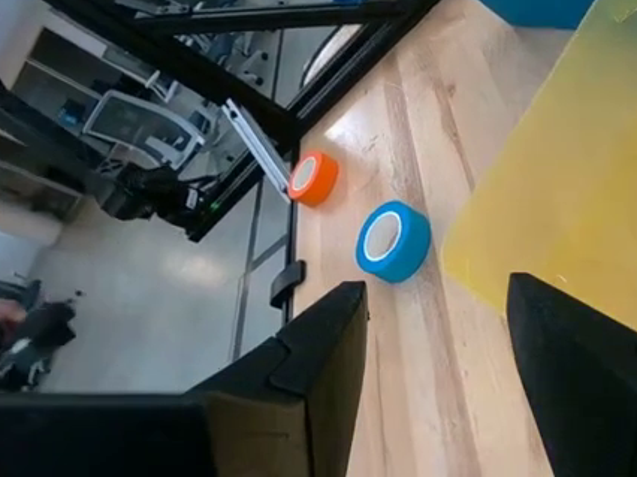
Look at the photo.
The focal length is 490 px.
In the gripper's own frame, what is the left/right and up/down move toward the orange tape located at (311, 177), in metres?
It's 0.097 m to the left and 0.096 m down in the gripper's frame.

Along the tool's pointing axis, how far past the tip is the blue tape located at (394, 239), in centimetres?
24.5 cm in the pointing direction.

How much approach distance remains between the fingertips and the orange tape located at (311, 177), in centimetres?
41.4 cm from the fingertips.

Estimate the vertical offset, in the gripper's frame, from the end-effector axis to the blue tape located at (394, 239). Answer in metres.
The TCP, moving up or down in the end effector's frame to center on the blue tape located at (394, 239), needs to go 0.096 m down.

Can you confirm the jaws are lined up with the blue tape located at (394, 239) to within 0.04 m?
No.

